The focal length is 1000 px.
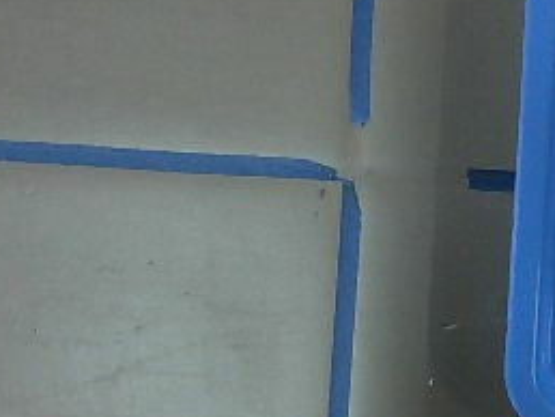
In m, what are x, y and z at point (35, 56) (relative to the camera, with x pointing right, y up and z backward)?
(-0.116, 0.074, -0.508)

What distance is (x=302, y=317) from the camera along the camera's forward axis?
0.500 metres

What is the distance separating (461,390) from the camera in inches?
19.38

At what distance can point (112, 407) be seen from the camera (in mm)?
515

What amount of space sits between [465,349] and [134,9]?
9.16 inches

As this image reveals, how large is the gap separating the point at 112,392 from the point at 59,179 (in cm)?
10.9

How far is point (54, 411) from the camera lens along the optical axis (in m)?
0.519

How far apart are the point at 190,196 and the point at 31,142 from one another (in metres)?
0.081

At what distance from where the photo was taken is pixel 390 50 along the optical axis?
0.486 meters

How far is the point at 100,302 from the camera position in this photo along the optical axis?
0.512 m

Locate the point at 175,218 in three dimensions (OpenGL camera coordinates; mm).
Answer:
(-49, -5, -505)

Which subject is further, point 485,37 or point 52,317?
point 52,317

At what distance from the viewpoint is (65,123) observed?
508 millimetres

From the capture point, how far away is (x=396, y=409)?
1.631ft

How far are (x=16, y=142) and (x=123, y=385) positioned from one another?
0.428 ft

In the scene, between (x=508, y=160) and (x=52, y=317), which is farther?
(x=52, y=317)

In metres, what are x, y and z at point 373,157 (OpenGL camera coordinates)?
(0.047, 0.025, -0.490)

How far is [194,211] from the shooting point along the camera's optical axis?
50.3 centimetres

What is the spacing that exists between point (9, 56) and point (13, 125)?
33 millimetres

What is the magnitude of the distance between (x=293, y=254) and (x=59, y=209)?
11.7 centimetres
